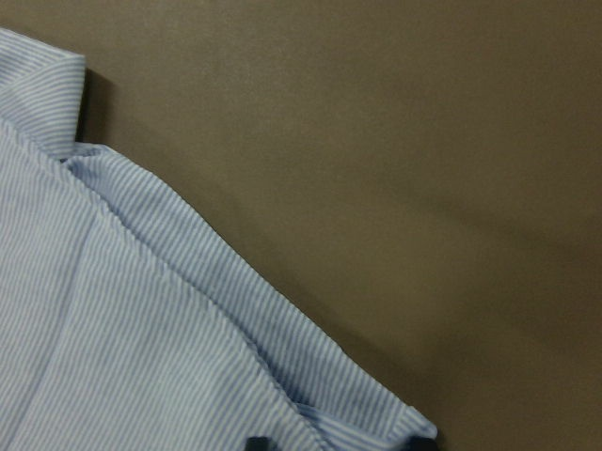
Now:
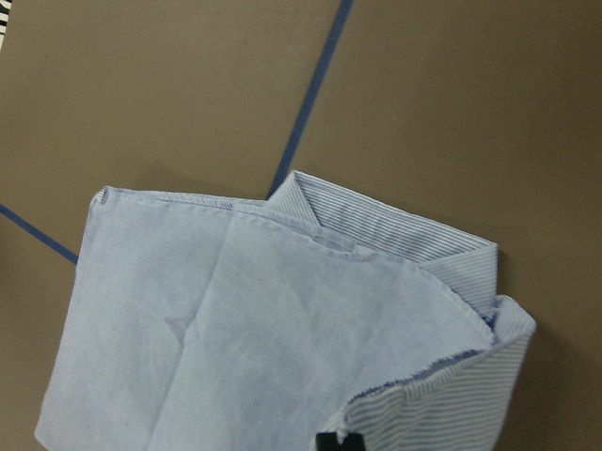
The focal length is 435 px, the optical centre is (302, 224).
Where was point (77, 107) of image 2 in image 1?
out of view
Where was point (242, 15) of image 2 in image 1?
out of view
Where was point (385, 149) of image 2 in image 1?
out of view
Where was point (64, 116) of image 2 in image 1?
out of view
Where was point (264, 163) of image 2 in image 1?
out of view
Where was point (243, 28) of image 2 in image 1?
out of view
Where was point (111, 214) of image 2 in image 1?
out of view
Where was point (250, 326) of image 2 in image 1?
out of view
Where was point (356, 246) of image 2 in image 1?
out of view
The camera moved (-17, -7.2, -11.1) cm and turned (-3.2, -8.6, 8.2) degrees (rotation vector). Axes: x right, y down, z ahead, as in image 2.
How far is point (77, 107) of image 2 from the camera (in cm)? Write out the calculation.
In image 1: out of view, so can't triangulate
Depth by eye ≈ 46.0 cm
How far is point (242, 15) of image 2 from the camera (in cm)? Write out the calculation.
In image 1: out of view, so can't triangulate
Depth by eye ≈ 37.8 cm
